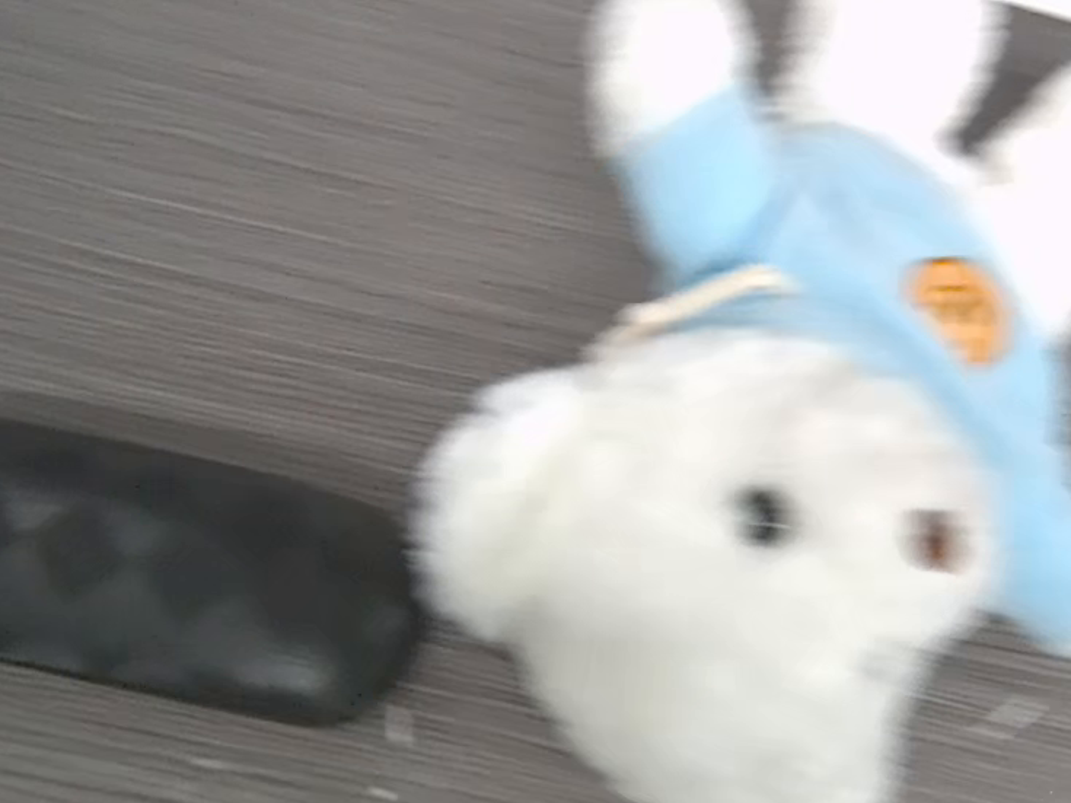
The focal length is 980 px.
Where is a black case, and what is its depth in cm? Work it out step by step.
Location: (107, 570)
Edge pixels: (89, 679), (139, 447)
Apparent size = sqrt((139 - 89)^2 + (679 - 447)^2) = 237 px
True size ≈ 6.1 cm
Distance = focal length * true size / apparent size = 980 * 6.1 / 237 = 25.2 cm
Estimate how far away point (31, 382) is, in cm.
30.7
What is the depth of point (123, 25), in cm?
37.8
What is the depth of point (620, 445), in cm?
21.6
